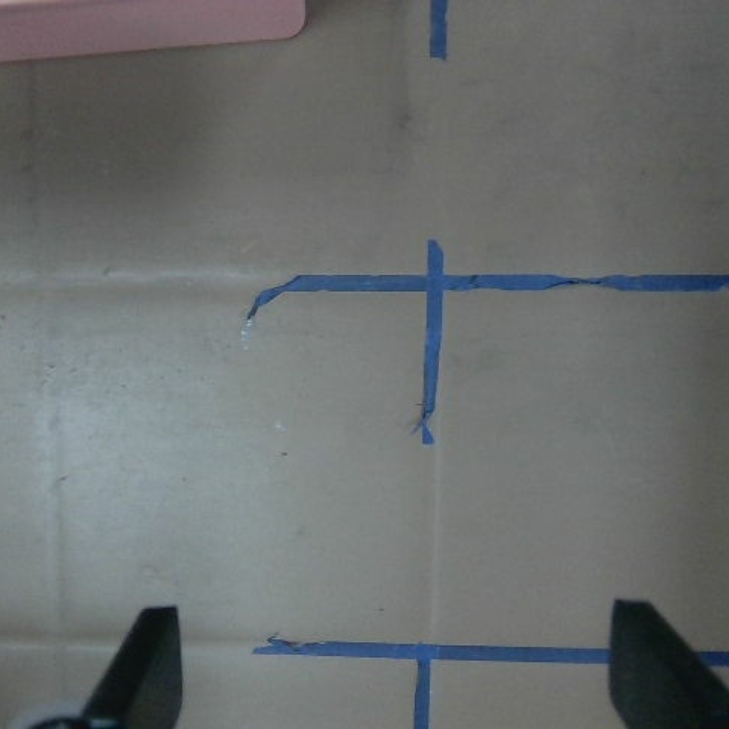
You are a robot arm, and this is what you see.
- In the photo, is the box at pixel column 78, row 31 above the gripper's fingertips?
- Yes
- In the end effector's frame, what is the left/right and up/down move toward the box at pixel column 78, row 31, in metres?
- Left by 0.155 metres and up by 0.215 metres
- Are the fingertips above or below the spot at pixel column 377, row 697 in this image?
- Above
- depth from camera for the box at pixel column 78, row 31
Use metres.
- 0.380 metres
